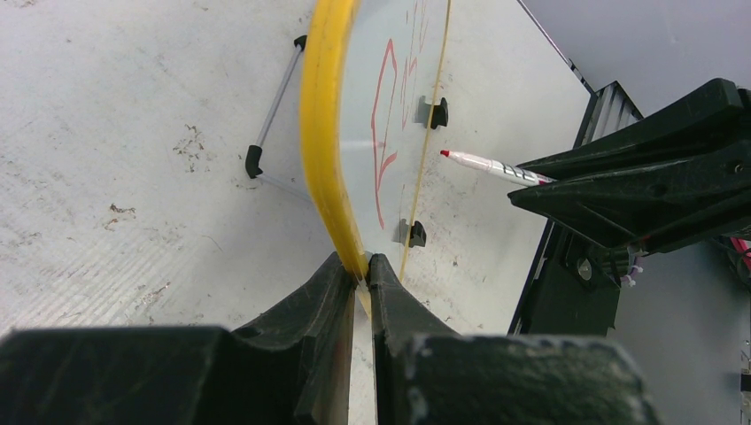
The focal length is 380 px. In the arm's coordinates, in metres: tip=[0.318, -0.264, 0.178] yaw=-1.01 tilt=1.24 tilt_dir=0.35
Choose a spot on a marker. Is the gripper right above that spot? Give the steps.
Marker: pixel (520, 176)
Spot straight below the gripper: (254, 295)
Error right in the picture ≈ 0.124 m
Error up in the picture ≈ 0.069 m
Picture right, in the arm's axes = (cos(yaw), sin(yaw)) = (cos(-1.01), sin(-1.01)) = (0.532, -0.847)
Picture up, in the arm's axes = (-sin(yaw), cos(yaw)) = (0.847, 0.532)
Move = error right · picture right + error up · picture up = 0.124 · (0.532, -0.847) + 0.069 · (0.847, 0.532) = (0.124, -0.068) m
Goal = tip + move = (0.318, -0.264) + (0.124, -0.068) = (0.442, -0.332) m
Distance to move = √(0.124² + (-0.068)²) = 0.141 m
Lined up (within 0.02 m)? 0.141 ≥ 0.02, so no
